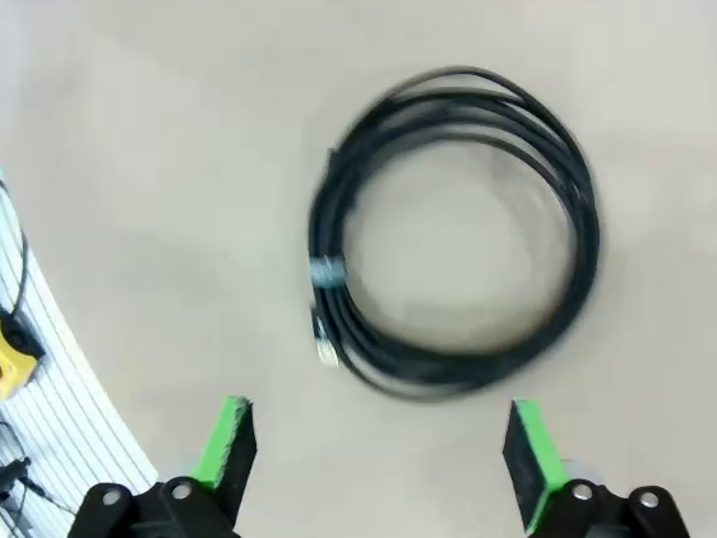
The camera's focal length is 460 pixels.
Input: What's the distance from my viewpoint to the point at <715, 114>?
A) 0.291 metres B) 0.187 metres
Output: B)
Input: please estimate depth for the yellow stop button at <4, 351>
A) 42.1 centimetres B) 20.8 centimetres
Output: A)
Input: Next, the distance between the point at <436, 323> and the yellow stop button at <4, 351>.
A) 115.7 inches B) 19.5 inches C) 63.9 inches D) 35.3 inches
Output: B)
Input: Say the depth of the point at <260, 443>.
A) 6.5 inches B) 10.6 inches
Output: B)
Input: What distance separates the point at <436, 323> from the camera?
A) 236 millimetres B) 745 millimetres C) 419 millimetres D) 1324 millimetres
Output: A)
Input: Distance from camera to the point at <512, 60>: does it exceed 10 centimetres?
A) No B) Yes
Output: B)
